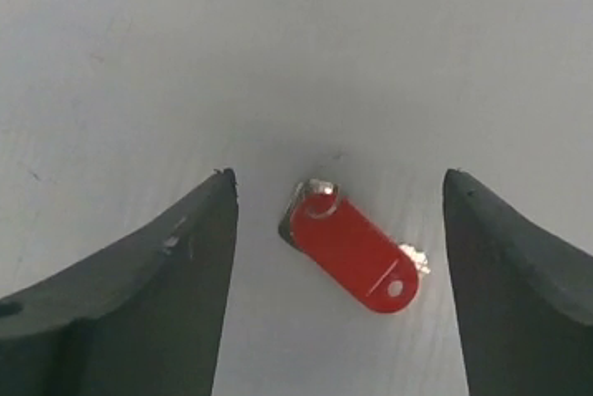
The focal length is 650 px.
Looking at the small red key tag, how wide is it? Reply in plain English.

0.8 inches or so.

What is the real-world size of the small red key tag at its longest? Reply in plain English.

Roughly 2.0 inches at its longest.

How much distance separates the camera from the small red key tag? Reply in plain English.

The camera is 8.4 inches from the small red key tag.

